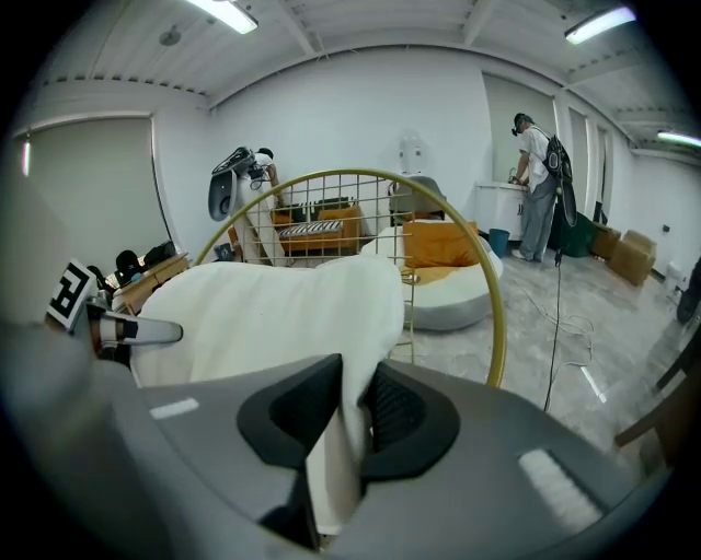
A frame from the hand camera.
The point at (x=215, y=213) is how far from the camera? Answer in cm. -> Its depth is about 114.1 cm.
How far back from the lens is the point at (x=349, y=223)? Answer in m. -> Maybe 1.647 m.
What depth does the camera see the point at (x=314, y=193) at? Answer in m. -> That's 2.127 m.
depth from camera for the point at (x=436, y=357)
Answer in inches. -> Looks like 26.9 in.
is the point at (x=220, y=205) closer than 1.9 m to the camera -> Yes.
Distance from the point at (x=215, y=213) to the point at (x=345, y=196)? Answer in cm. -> Roughly 154.6 cm.
